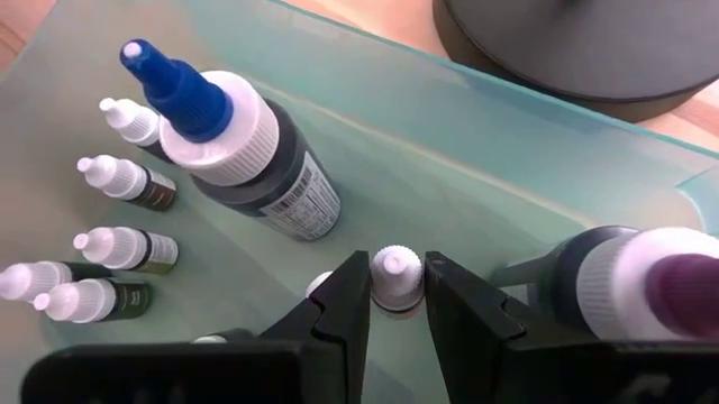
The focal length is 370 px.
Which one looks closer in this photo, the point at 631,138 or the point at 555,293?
the point at 555,293

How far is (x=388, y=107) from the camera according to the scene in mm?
189

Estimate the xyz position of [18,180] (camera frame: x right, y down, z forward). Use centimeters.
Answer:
(-19.5, -1.3, 20.3)

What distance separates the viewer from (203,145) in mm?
87

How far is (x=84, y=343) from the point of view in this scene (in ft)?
0.598

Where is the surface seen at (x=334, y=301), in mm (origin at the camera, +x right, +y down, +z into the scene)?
(-6, 19, 73)

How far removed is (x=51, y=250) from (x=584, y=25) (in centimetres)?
28.3

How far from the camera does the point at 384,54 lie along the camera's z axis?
0.197 meters

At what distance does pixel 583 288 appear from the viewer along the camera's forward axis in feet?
0.256

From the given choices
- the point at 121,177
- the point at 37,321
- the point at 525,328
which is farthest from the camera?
the point at 37,321

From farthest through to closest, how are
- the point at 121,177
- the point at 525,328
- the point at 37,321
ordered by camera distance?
the point at 37,321 > the point at 121,177 > the point at 525,328

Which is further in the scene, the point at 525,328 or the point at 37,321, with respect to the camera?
the point at 37,321

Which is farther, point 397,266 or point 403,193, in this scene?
point 403,193

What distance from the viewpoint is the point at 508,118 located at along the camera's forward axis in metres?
0.180

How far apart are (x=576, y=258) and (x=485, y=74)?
0.380 ft

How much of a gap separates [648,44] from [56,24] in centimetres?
32.7

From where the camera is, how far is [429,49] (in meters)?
0.197

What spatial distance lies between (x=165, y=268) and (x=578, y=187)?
7.85 inches

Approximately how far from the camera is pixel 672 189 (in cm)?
16.4

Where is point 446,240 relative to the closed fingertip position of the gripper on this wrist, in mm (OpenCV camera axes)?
(27, -1, 61)

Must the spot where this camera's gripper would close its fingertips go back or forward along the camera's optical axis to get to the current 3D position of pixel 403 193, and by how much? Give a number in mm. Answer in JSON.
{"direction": "forward", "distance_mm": 68}

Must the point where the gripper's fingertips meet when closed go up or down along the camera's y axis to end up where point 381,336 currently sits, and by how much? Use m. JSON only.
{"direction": "down", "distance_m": 0.040}

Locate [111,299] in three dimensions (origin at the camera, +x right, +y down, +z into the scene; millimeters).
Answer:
(-107, 40, 153)

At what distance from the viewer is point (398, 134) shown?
0.185 meters

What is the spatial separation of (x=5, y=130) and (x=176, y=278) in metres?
0.146

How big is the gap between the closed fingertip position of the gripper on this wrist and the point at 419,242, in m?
0.063

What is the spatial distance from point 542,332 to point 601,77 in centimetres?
13.8
